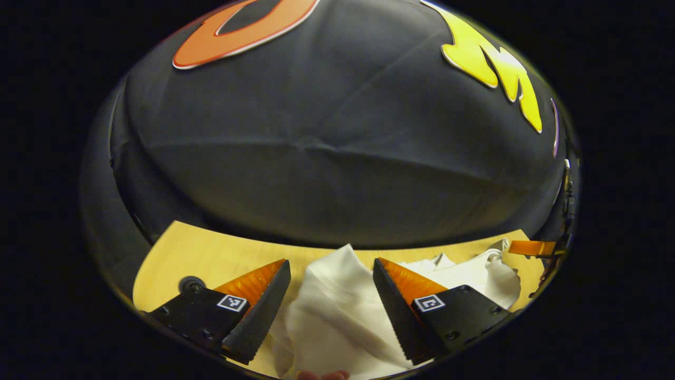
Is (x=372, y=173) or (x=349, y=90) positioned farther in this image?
(x=372, y=173)

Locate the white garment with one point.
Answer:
(337, 316)

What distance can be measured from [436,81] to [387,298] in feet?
0.850

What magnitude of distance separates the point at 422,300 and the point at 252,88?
0.260 metres

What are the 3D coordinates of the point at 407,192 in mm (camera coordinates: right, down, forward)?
(101, -1, 223)

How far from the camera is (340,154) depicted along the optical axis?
0.629ft

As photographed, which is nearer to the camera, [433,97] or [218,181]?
[433,97]

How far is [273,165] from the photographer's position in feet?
0.649

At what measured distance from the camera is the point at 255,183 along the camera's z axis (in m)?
0.212

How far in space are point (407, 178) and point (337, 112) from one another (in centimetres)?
13.0

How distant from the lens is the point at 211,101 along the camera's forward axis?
0.141m

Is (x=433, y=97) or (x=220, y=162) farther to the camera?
(x=220, y=162)

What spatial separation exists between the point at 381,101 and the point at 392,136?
4.9 centimetres

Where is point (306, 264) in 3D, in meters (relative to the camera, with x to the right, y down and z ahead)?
(-0.043, 0.117, 0.223)

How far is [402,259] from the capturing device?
260 millimetres

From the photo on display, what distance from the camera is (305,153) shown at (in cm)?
19.1

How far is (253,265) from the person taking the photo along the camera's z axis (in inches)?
7.61

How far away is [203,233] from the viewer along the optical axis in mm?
215
